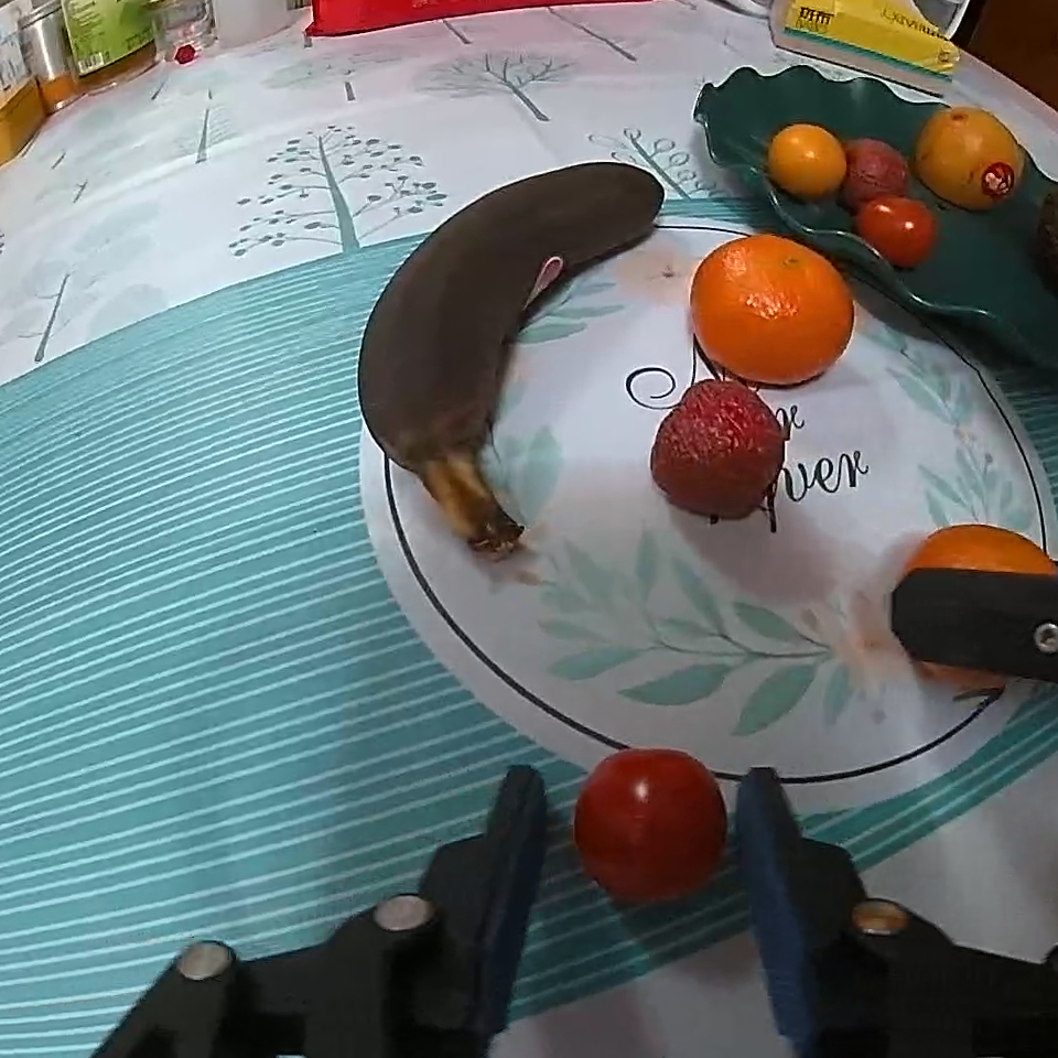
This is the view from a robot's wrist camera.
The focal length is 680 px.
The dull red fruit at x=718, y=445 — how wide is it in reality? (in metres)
0.028 metres

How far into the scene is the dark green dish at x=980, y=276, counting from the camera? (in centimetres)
22.7 centimetres

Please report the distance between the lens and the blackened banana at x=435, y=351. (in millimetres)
144 millimetres

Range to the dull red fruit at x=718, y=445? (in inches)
5.5 inches

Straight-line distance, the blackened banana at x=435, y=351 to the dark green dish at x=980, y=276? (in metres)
0.222 metres

